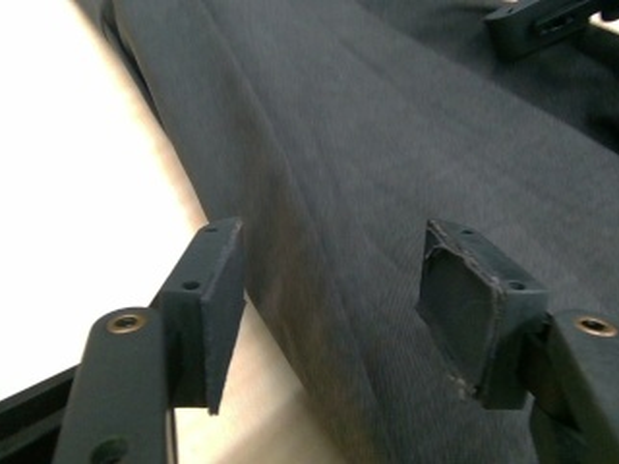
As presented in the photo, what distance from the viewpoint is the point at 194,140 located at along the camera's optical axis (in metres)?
0.180

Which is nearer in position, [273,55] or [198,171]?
[198,171]

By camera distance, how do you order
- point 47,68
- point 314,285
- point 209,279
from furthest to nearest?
point 47,68 > point 314,285 > point 209,279

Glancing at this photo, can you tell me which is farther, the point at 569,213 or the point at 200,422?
the point at 569,213

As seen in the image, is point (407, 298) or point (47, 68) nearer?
point (407, 298)

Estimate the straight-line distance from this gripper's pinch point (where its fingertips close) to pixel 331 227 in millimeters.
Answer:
58

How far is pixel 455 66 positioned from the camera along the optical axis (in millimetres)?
245

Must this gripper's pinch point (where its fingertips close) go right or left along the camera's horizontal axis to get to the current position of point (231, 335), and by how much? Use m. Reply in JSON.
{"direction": "left", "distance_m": 0.023}

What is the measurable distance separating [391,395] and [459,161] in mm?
128

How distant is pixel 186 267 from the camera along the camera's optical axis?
79 millimetres

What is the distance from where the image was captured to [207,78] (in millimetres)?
197

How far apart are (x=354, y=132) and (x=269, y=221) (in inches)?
2.84

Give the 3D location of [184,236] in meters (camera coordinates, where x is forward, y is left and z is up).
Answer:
(0.181, 0.054, -0.002)

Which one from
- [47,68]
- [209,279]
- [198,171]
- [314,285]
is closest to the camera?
[209,279]

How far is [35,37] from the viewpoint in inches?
9.07

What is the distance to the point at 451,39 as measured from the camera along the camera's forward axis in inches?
10.25

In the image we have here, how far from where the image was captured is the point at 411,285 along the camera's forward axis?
0.164 metres

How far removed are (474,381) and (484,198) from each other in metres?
0.137

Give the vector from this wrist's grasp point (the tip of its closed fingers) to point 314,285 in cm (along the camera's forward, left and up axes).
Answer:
(3.3, 0.5, -1.1)

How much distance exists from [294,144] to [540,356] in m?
0.143

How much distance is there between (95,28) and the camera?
0.793ft

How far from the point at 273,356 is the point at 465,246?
0.326 feet

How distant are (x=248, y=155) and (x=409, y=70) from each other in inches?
4.65

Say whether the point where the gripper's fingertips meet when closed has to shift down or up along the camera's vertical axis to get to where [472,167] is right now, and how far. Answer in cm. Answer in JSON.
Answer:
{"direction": "up", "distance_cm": 3.9}

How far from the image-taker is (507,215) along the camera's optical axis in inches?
7.67

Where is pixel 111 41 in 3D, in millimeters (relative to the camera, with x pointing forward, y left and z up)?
(233, 112, 108)

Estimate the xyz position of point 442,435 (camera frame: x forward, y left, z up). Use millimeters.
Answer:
(120, -38, -58)
